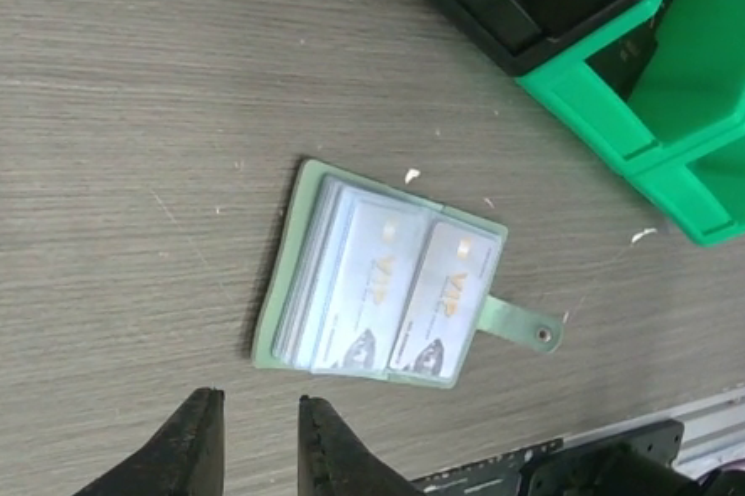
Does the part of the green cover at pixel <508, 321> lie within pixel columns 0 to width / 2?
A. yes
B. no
B
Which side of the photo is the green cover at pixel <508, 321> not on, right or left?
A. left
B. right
A
